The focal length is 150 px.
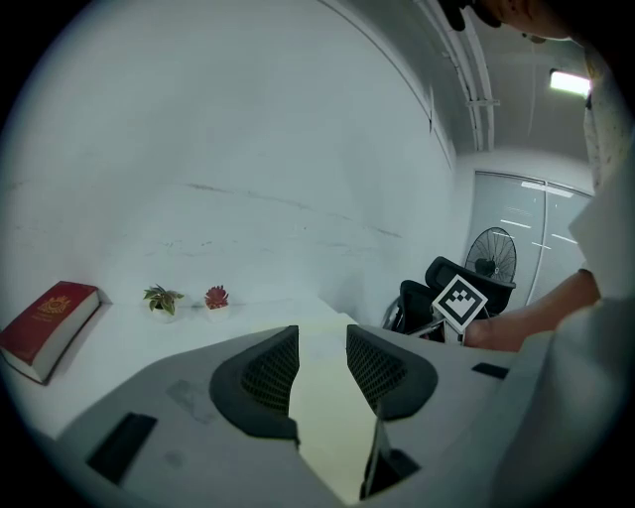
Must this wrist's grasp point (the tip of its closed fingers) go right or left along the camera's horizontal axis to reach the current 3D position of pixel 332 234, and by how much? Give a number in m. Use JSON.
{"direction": "right", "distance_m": 0.039}

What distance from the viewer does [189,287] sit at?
0.993 feet

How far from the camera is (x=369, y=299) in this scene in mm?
809

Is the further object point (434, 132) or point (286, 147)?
point (434, 132)

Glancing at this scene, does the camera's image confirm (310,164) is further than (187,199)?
Yes

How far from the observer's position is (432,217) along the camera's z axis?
3.873ft

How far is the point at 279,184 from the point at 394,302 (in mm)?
1117

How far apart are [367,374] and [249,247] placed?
0.385m

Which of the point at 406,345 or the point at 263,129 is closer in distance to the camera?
the point at 406,345

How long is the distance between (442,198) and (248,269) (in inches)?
74.49

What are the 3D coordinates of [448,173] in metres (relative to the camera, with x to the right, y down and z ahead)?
(1.600, -0.992, 1.385)

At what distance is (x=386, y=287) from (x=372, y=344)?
0.933 meters

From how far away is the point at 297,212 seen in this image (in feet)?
1.430

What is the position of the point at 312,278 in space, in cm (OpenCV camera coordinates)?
(-2.9, 9.2, 53.1)

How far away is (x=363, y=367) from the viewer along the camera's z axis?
0.077m

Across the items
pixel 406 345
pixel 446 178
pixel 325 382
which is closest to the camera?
pixel 406 345

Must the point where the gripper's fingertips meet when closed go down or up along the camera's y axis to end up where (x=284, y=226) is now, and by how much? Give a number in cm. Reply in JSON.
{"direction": "up", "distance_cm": 12.9}

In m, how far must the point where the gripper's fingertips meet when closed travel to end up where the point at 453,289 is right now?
0.212

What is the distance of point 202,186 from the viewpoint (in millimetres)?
274

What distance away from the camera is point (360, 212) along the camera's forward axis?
1.954 feet

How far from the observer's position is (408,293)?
0.591m

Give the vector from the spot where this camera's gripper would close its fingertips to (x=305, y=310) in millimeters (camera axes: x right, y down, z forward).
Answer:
(-56, 132, 353)

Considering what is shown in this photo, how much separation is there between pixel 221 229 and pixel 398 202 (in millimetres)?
833

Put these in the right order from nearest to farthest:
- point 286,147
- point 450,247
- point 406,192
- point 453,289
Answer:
point 453,289 < point 286,147 < point 406,192 < point 450,247

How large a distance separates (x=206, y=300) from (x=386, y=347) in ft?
1.205

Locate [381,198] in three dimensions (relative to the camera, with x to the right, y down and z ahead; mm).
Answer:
(290, -255, 656)

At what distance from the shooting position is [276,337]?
7.9 cm
